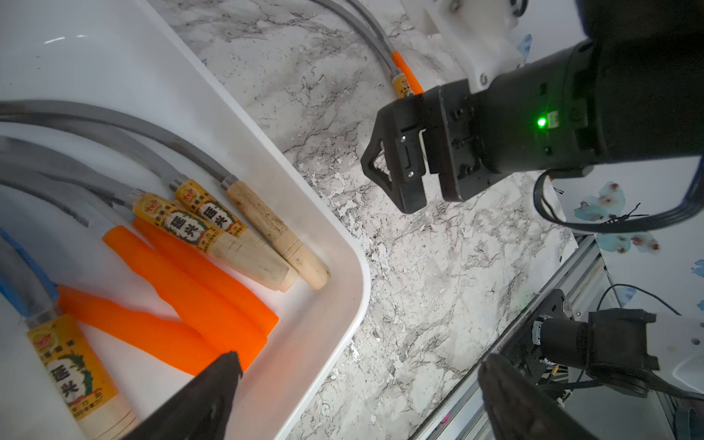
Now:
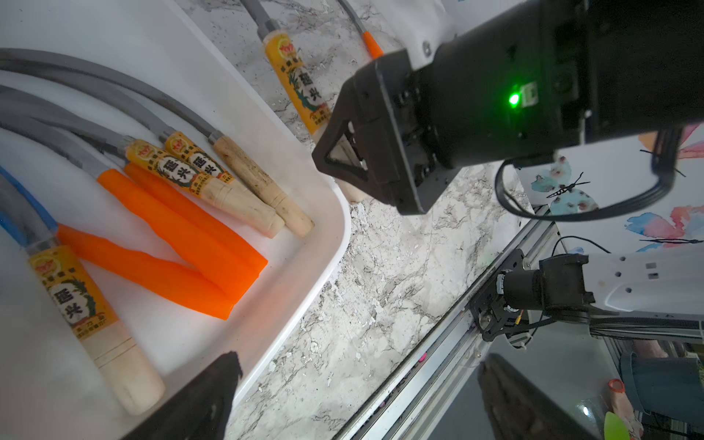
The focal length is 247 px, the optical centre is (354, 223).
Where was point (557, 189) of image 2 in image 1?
[607, 218]
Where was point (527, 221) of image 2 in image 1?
[568, 254]
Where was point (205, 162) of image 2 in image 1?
[215, 212]
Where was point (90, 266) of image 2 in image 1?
[92, 333]
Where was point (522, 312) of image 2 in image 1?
[560, 365]
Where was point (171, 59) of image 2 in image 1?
[187, 98]
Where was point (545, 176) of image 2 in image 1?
[591, 203]
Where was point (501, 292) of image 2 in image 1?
[537, 342]
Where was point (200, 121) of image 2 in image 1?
[214, 164]
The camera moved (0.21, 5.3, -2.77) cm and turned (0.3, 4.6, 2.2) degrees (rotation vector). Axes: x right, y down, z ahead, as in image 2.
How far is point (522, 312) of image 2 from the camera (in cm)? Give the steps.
In image 1: (560, 365)
Lens distortion: small, but non-square pixels can throw off triangulation
Depth ≈ 45.8 cm
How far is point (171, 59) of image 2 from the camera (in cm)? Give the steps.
In image 1: (187, 98)
Lens distortion: small, but non-square pixels can throw off triangulation
Depth ≈ 26.1 cm
